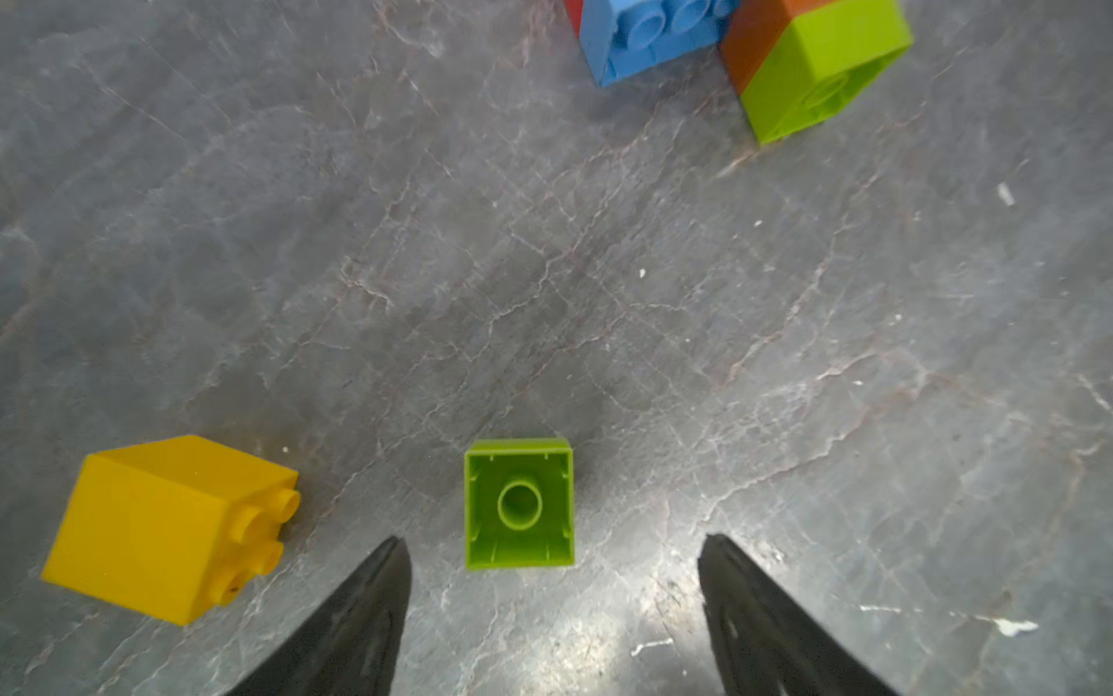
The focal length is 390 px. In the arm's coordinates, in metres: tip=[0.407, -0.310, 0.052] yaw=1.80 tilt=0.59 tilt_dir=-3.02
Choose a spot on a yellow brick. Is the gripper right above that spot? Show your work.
Yellow brick: pixel (179, 508)
Spot straight below the gripper: (548, 537)
Error right in the picture ≈ -0.097 m
Error up in the picture ≈ 0.014 m
Picture right, in the arm's axes = (cos(yaw), sin(yaw)) = (cos(1.80), sin(1.80)) = (-0.227, 0.974)
Picture up, in the arm's axes = (-sin(yaw), cos(yaw)) = (-0.974, -0.227)
Move = error right × picture right + error up × picture up = -0.097 × (-0.227, 0.974) + 0.014 × (-0.974, -0.227) = (0.008, -0.098) m
New position = tip + move = (0.407, -0.310) + (0.008, -0.098) = (0.415, -0.408) m
Distance to move = √(0.008² + (-0.098)²) = 0.098 m
Lined up (within 0.02 m)? 0.098 ≥ 0.02, so no
